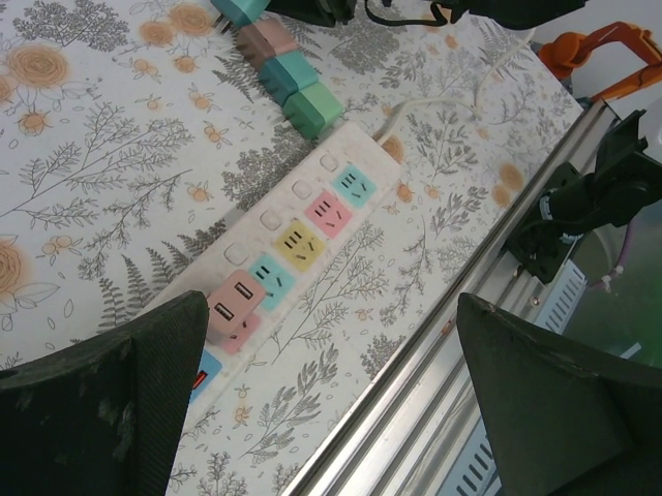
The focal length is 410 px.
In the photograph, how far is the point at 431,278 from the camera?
41.0 centimetres

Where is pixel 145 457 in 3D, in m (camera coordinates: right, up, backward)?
(-0.046, -0.053, -0.101)

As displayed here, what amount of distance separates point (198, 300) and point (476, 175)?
428mm

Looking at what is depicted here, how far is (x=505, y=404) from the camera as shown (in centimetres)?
10.5

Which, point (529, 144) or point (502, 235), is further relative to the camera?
point (529, 144)

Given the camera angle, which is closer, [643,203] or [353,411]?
[353,411]

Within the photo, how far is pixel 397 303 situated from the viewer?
1.260 ft

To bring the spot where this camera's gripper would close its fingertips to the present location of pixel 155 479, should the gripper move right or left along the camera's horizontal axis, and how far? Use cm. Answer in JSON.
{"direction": "left", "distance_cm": 4.7}

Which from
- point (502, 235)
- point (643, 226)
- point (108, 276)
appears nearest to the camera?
point (108, 276)

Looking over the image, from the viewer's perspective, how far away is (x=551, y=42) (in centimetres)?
67.4

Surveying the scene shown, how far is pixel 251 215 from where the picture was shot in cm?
32.2

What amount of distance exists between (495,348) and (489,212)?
0.399 metres

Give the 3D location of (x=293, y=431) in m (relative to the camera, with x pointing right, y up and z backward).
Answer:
(-0.026, -0.140, -0.309)

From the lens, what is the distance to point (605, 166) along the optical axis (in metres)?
0.410

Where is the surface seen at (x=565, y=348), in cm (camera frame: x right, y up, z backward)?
(5.3, -2.2, -8.9)

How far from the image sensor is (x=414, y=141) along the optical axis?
0.466 m

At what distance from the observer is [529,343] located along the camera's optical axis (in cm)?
9.3

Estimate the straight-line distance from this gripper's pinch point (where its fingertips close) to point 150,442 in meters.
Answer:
0.072

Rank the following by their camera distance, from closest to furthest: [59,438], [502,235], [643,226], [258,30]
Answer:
1. [59,438]
2. [258,30]
3. [502,235]
4. [643,226]

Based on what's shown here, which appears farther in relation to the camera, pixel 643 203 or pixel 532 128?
pixel 532 128

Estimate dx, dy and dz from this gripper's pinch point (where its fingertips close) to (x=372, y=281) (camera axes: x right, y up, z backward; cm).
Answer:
(4.2, -1.2, -23.2)

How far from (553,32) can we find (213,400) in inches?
29.70

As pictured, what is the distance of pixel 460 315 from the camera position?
14.3 centimetres

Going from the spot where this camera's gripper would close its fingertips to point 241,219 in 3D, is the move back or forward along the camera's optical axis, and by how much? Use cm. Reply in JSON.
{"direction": "forward", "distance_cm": 17.0}

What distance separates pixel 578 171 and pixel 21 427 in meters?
0.675

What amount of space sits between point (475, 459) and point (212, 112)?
15.65 inches

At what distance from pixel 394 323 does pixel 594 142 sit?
490 mm
